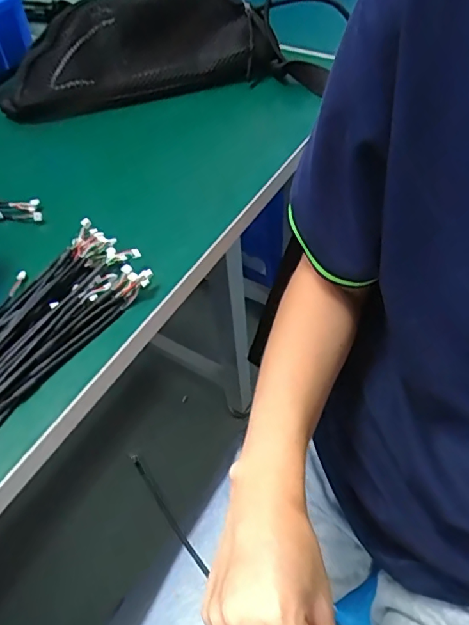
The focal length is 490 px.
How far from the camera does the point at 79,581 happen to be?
3.357 feet

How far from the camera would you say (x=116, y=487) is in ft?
3.696

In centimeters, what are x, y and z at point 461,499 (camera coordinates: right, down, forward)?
(16.6, 13.7, 35.5)

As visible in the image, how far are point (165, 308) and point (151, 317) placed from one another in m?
0.014

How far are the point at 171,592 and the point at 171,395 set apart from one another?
75.5 cm

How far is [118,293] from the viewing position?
0.358m

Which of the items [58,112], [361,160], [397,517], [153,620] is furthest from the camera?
[58,112]

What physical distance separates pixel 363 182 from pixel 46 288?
22.9 centimetres

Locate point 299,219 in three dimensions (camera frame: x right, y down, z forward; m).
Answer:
(0.048, -0.068, 0.367)

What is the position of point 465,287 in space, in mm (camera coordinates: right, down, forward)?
(131, -14, 280)

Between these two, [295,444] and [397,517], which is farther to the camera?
[397,517]

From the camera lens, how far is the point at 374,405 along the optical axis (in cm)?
40.6

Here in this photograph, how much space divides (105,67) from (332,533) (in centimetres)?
53.0

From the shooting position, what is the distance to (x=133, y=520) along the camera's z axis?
1117 mm

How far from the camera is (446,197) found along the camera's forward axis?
0.254m

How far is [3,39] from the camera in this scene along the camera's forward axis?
0.619 m

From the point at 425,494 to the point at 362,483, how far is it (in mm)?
54

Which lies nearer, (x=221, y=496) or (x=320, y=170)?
(x=320, y=170)

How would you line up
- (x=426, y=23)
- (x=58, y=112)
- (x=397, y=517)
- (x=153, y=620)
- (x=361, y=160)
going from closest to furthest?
(x=426, y=23)
(x=361, y=160)
(x=397, y=517)
(x=153, y=620)
(x=58, y=112)

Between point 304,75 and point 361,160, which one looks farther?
point 304,75

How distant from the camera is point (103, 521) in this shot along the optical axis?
109.3cm

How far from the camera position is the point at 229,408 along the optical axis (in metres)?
1.125

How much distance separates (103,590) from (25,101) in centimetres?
96.0
